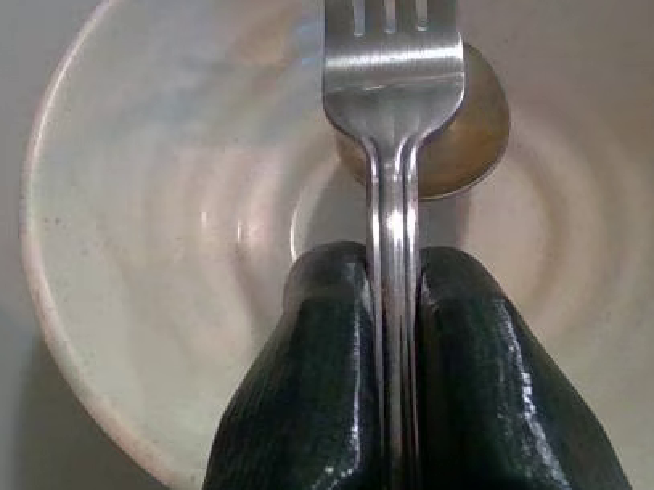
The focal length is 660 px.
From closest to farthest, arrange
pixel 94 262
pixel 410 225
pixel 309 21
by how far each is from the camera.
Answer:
pixel 410 225 → pixel 94 262 → pixel 309 21

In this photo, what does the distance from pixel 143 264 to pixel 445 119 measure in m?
0.075

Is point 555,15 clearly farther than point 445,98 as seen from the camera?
Yes

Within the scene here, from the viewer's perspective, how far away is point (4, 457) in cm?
17.1

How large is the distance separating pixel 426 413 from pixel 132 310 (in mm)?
83

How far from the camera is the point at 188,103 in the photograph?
16.2 cm

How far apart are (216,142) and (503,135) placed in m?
0.072

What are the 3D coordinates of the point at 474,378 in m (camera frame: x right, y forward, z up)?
(0.015, 0.065, -0.013)

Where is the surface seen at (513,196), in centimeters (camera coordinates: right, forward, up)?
(4.6, 16.3, 1.2)

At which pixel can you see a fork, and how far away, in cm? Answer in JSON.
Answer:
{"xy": [389, 34], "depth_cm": 11.9}

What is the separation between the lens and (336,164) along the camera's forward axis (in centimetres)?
17.2

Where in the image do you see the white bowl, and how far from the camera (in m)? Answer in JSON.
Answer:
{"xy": [118, 310], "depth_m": 0.133}

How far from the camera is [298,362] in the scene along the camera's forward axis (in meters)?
0.069

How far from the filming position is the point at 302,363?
2.70 inches

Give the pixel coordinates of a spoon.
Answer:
(458, 142)

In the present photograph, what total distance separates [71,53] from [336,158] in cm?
6.8

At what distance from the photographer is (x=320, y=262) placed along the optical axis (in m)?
0.093

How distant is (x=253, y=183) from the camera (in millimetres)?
170

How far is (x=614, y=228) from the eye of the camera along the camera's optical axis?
0.149 m

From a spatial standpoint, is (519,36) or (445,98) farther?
(519,36)
